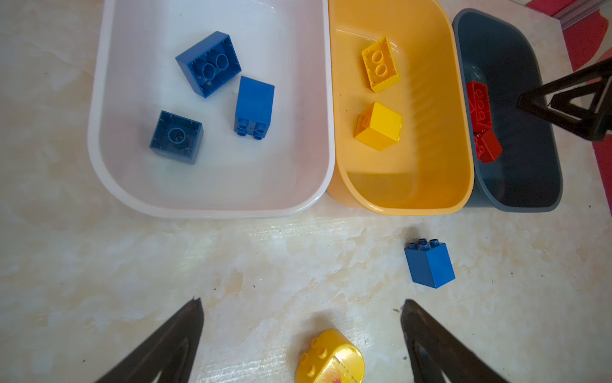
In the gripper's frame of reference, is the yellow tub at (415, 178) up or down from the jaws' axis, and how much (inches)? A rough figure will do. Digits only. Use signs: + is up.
-1

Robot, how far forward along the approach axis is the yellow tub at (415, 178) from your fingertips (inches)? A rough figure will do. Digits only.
8

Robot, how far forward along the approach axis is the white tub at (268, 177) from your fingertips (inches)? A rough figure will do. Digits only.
6

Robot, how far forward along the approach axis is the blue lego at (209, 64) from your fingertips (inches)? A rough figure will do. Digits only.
6

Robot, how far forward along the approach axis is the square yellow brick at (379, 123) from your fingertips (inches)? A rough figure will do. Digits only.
7

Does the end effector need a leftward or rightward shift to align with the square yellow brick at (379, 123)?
right

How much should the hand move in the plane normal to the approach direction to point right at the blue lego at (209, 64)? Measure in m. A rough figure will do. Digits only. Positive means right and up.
-0.08, 0.09

